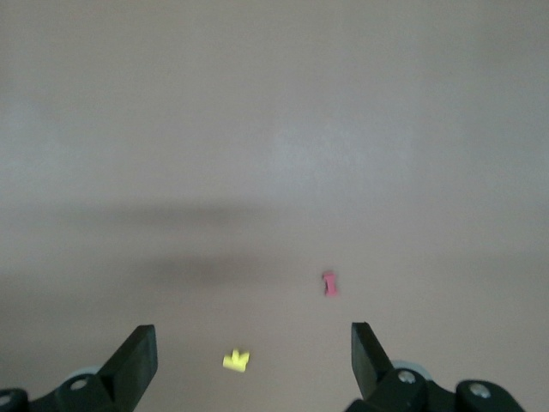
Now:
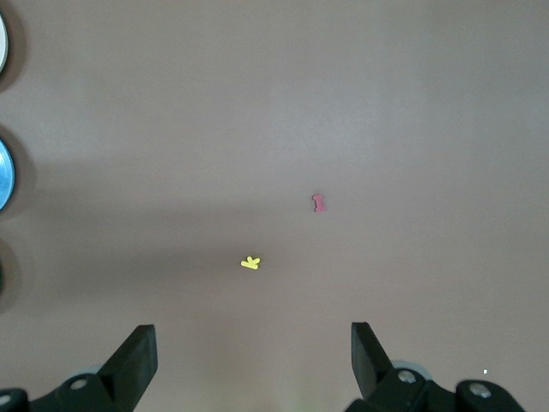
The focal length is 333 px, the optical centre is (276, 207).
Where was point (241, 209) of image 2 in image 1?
[225, 290]
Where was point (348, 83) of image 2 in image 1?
[377, 125]
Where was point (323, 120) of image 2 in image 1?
[342, 173]
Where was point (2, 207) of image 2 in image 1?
out of view
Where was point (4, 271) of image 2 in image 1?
out of view
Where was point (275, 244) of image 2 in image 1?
[271, 337]
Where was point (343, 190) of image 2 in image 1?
[365, 267]
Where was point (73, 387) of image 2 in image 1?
on the gripper
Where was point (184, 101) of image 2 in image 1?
[150, 140]
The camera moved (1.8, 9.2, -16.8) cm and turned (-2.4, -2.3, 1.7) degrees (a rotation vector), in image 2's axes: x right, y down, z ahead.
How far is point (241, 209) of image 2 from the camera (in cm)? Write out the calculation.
Same point in image 1: (225, 290)
Lens distortion: small
Corrected for the turn = (225, 290) rotated by (2.4, 2.3, -1.7) degrees = (241, 276)
Disparity in y = 276 − 209 = 67 px
Pixels from centre = 276 − 207 = 69 px
Depth = (focal length × move down − pixels from centre × move ahead) / disparity = (333 × 9.2 − 69 × (-16.8)) / 67 = (3063.6 − (-1159.2)) / 67 = 4222.8 / 67 = 63.0 cm
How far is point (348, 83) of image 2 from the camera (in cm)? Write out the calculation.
Same point in image 1: (377, 125)
Lens distortion: small
Corrected for the turn = (377, 125) rotated by (2.4, 2.3, -1.7) degrees = (390, 106)
Disparity in x = 390 − 348 = 42 px
Pixels from centre = 390 − 276 = 114 px
Depth = (focal length × move right − pixels from centre × move ahead) / disparity = (333 × 1.8 − 114 × (-16.8)) / 42 = (599.4 − (-1915.2)) / 42 = 2514.6 / 42 = 59.9 cm
